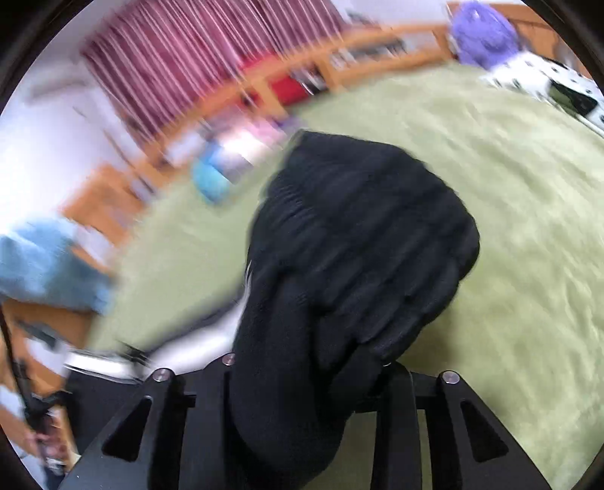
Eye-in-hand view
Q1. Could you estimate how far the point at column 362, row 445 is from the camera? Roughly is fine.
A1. about 0.13 metres

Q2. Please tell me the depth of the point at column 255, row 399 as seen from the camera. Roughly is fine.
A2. about 0.06 metres

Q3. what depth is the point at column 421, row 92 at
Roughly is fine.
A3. about 0.53 metres

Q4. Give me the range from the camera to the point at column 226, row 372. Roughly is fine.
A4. about 0.07 metres

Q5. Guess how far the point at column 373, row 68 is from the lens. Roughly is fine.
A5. about 0.74 metres

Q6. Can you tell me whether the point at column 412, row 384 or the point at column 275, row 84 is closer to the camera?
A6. the point at column 412, row 384

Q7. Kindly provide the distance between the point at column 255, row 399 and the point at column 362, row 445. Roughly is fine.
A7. about 0.13 metres

